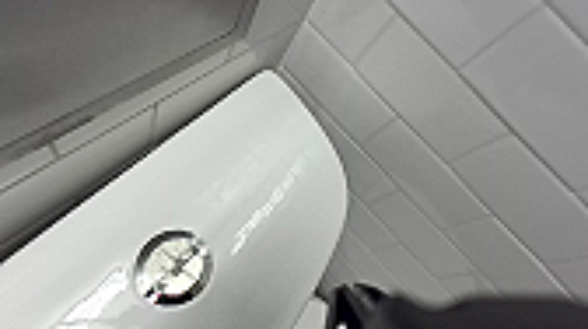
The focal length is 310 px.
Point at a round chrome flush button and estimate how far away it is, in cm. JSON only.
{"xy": [173, 260], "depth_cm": 27.4}
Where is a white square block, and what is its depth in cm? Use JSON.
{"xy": [544, 215], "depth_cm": 33.0}
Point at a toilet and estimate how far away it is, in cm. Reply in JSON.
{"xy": [194, 246], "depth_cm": 28.6}
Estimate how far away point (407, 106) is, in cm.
36.1
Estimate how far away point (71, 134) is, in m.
0.220
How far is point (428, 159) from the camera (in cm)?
37.8
